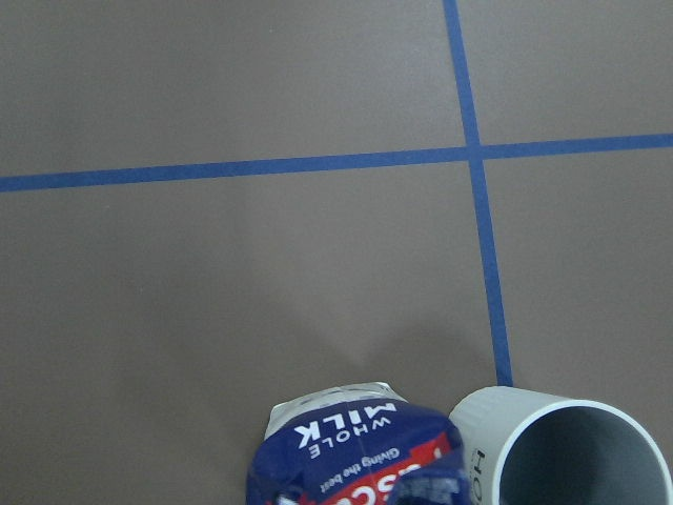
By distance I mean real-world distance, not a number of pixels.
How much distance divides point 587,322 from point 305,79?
248 millimetres

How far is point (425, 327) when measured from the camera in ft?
1.027

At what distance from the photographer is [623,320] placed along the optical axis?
0.321 m

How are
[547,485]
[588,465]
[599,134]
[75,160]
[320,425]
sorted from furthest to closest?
[599,134]
[75,160]
[547,485]
[588,465]
[320,425]

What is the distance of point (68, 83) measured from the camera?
325mm

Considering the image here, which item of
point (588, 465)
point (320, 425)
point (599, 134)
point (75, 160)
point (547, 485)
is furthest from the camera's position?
point (599, 134)

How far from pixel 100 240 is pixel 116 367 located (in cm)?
8.0

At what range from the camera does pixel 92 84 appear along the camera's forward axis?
12.82 inches

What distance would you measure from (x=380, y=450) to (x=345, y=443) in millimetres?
15

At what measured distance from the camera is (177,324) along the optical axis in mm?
305

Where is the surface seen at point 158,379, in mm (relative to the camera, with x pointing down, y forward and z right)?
(76, 299, -109)

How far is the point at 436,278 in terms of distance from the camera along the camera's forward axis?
318mm

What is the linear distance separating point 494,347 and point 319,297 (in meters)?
0.117

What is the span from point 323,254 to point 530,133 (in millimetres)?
166

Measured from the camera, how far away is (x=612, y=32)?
35.3cm

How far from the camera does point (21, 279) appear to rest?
30.4 cm

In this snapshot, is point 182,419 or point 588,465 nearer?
point 588,465

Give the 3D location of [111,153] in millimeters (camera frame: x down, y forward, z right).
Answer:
(-67, 319, -147)

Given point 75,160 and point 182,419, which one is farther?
point 75,160

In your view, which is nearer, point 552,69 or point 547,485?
point 547,485

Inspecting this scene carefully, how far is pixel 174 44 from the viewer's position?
1.092ft

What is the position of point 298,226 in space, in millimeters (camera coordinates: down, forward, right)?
(-19, 318, -25)

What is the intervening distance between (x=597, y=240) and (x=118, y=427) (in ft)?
1.078
